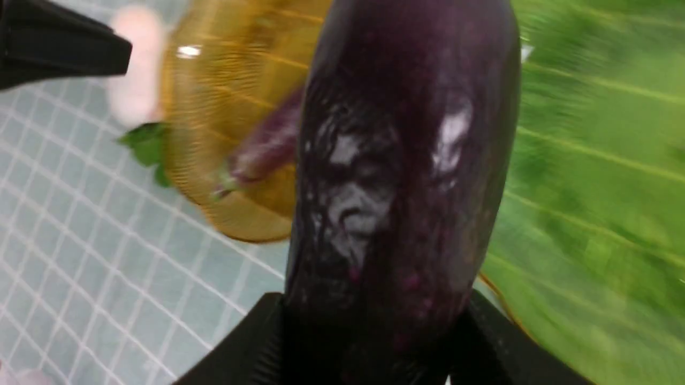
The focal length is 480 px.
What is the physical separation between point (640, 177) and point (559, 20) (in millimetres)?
102

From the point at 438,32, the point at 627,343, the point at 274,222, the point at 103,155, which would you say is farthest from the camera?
the point at 103,155

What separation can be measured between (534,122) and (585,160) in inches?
1.44

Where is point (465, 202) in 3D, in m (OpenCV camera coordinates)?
(0.019, 0.000, 0.081)

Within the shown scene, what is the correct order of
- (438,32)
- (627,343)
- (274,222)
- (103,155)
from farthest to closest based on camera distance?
1. (103,155)
2. (274,222)
3. (627,343)
4. (438,32)

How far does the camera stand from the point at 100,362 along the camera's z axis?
1.546 ft

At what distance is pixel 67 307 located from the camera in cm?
51.7

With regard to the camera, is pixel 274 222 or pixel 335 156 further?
pixel 274 222

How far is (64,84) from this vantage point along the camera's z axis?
23.71 inches

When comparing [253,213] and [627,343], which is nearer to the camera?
[627,343]

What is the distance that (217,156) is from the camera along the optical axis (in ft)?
1.33

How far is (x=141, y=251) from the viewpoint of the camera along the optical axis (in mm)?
471

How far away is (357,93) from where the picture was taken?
0.08 metres

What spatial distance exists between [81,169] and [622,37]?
537 millimetres

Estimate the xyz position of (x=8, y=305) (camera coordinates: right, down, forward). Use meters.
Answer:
(-0.410, 0.124, 0.577)

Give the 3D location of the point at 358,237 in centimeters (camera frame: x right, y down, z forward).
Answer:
(0.1, 0.6, 8.2)

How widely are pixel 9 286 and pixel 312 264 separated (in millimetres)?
645

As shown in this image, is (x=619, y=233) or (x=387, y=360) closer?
(x=387, y=360)

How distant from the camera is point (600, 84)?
282 millimetres

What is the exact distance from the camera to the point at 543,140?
291 millimetres

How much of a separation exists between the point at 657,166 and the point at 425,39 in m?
0.24

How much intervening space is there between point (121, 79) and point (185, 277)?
0.18 m

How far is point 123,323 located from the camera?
46.5 cm
